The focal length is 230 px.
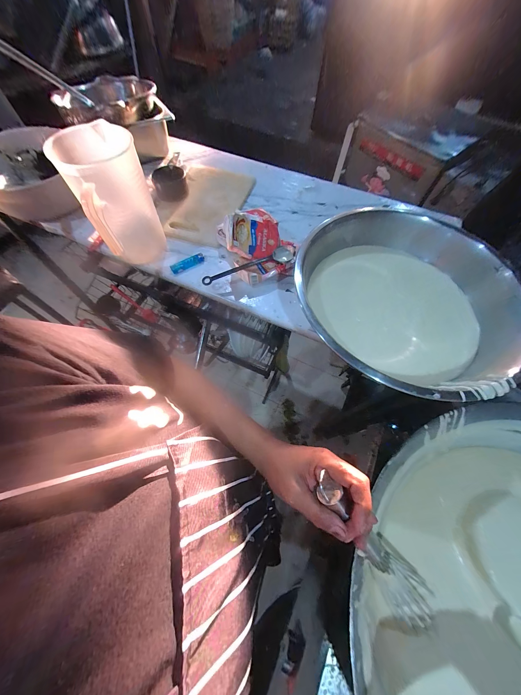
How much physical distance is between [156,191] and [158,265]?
0.240 metres

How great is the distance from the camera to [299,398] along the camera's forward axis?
128.0 cm

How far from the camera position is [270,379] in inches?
51.80

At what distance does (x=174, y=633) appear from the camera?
5.57 inches

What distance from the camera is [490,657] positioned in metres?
0.288

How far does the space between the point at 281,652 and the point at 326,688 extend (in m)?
0.152

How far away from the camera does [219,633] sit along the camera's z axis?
0.519 feet

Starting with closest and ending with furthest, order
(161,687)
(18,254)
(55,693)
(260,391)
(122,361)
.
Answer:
(55,693), (161,687), (122,361), (18,254), (260,391)

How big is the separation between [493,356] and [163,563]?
1.532 feet

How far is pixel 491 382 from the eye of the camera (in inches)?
11.22

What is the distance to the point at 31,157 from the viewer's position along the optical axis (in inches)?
19.51

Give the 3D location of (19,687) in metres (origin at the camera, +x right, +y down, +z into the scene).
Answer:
(-0.101, 0.143, 0.096)

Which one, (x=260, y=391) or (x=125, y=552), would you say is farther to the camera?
(x=260, y=391)

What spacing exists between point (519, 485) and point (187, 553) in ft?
1.681

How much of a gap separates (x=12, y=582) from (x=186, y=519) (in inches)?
3.56

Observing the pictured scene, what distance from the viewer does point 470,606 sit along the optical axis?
314 millimetres

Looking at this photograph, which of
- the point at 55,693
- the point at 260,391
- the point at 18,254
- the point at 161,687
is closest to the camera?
the point at 55,693

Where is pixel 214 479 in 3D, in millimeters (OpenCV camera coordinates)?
(-43, 122, 212)

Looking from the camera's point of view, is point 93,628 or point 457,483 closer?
point 93,628

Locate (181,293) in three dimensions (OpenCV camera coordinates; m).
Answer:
(-0.236, -0.161, 0.691)

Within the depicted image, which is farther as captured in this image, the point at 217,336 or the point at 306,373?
the point at 306,373

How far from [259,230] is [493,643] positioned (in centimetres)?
71.0

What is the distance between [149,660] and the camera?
128 mm
